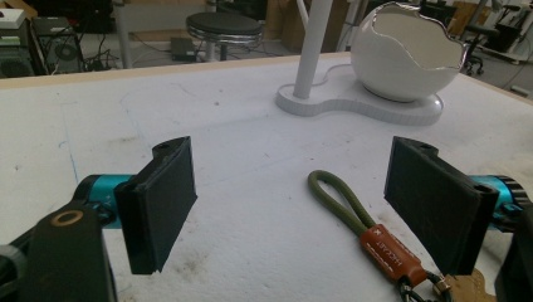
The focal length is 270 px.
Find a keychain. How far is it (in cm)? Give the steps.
Pixel: (399, 262)
Edge pixels: (308, 177), (417, 283)
Apparent size = sqrt((417 - 308)^2 + (283 - 177)^2) = 152 px
True size ≈ 10.0 cm
Depth = focal length * true size / apparent size = 270 * 10.0 / 152 = 17.8 cm
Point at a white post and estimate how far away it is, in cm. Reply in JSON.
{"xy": [302, 77], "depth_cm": 31.2}
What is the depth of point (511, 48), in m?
3.423
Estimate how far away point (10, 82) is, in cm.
28.5
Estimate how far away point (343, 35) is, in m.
2.226
